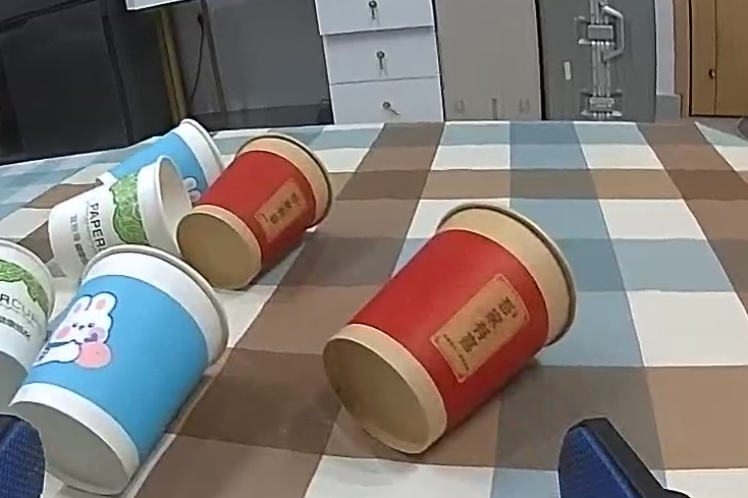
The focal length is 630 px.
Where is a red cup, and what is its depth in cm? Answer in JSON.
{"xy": [484, 294], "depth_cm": 21.7}
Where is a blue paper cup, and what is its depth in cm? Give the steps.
Location: (139, 336)
Edge pixels: (56, 325), (178, 410)
Size in the image = sqrt((178 - 56)**2 + (410 - 325)**2) = 149 px
Actual size ~ 5.8 cm
Distance from the camera = focal length * actual size / size in the image = 630 * 5.8 / 149 = 24.5 cm
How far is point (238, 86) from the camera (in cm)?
238.1
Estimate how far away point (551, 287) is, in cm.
22.7
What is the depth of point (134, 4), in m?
1.881
